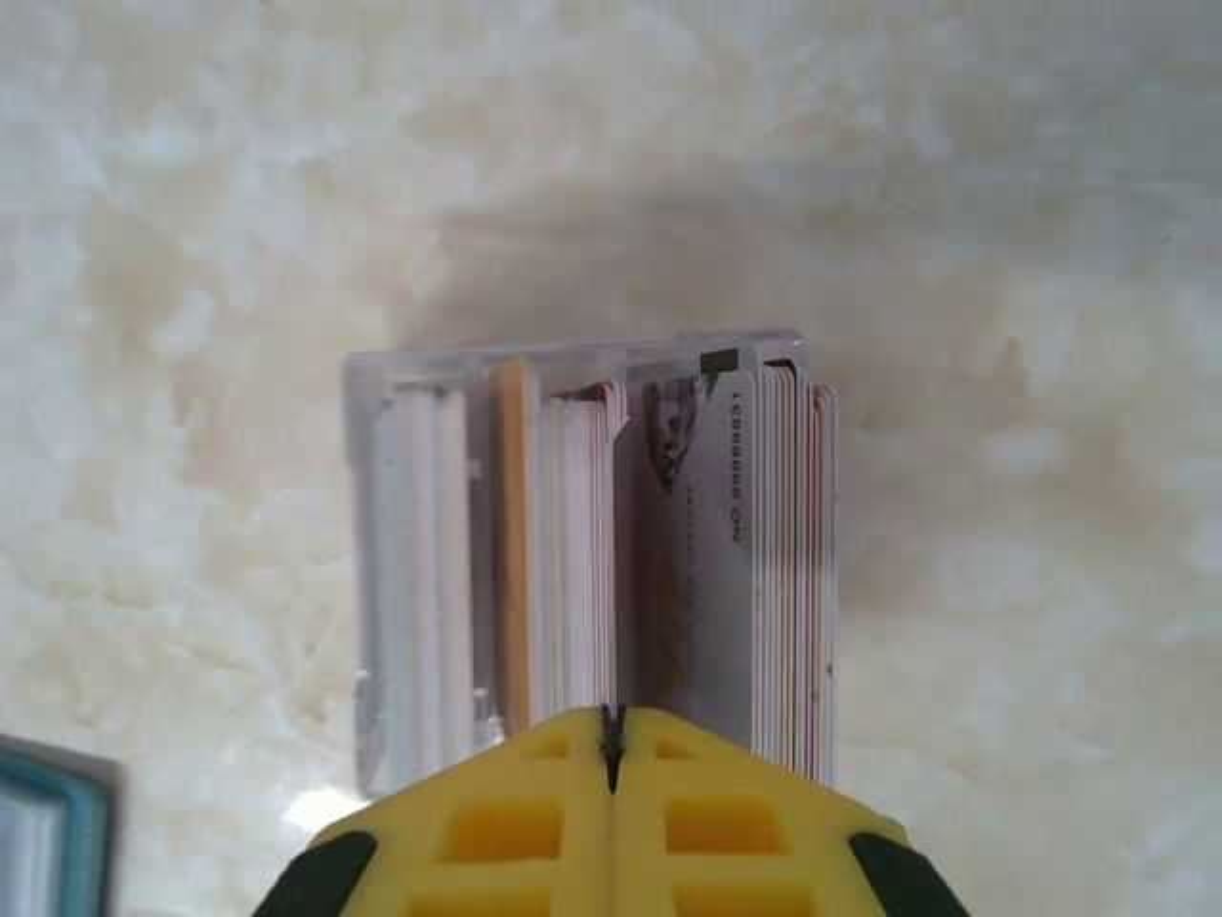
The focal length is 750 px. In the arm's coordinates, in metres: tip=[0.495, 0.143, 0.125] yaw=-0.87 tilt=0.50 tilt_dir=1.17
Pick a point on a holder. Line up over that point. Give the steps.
Holder: at (39, 841)
Spot straight below the gripper: (673, 657)
Error right in the image ≈ -0.209 m
Error up in the image ≈ -0.082 m
Image right, in the arm's axes = (cos(yaw), sin(yaw)) = (cos(-0.87), sin(-0.87)) = (0.645, -0.764)
Image up, in the arm's axes = (-sin(yaw), cos(yaw)) = (0.764, 0.645)
Move = error right · image right + error up · image up = -0.209 · (0.645, -0.764) + (-0.082) · (0.764, 0.645) = (-0.197, 0.107) m
Target = tip + move = (0.495, 0.143) + (-0.197, 0.107) = (0.298, 0.250) m
Length of the move = √((-0.197)² + 0.107²) = 0.224 m
Already lined up (within 0.02 m)? 0.224 ≥ 0.02, so no
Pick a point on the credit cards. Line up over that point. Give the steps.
Credit cards: at (726, 535)
Spot straight below the gripper: (673, 657)
Error right in the image ≈ 0.011 m
Error up in the image ≈ 0.024 m
Image right, in the arm's axes = (cos(yaw), sin(yaw)) = (cos(-0.87), sin(-0.87)) = (0.645, -0.764)
Image up, in the arm's axes = (-sin(yaw), cos(yaw)) = (0.764, 0.645)
Move = error right · image right + error up · image up = 0.011 · (0.645, -0.764) + 0.024 · (0.764, 0.645) = (0.025, 0.007) m
Target = tip + move = (0.495, 0.143) + (0.025, 0.007) = (0.520, 0.150) m
Length of the move = √(0.025² + 0.007²) = 0.026 m
Already lined up (within 0.02 m)? 0.026 ≥ 0.02, so no
